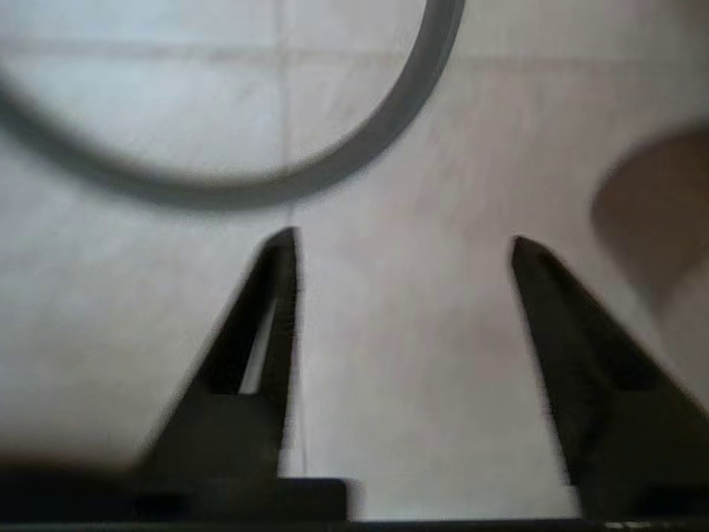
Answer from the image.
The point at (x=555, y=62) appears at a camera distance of 265 millimeters.
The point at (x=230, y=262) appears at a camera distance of 345 millimeters.
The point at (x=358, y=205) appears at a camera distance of 322 millimeters.
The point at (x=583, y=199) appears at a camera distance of 341 millimeters.
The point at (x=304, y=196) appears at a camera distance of 311 millimeters.
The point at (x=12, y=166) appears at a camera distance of 282 millimeters.
